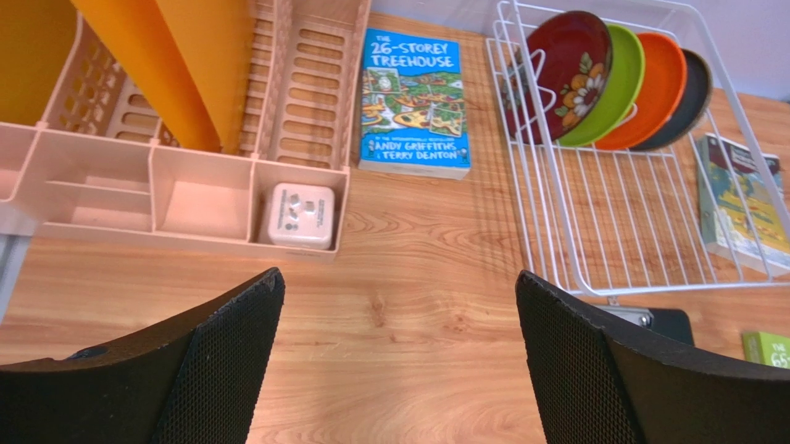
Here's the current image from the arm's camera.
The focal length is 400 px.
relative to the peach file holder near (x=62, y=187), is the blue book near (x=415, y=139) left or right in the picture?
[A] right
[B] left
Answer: A
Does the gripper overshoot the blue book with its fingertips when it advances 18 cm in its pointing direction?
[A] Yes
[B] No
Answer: B
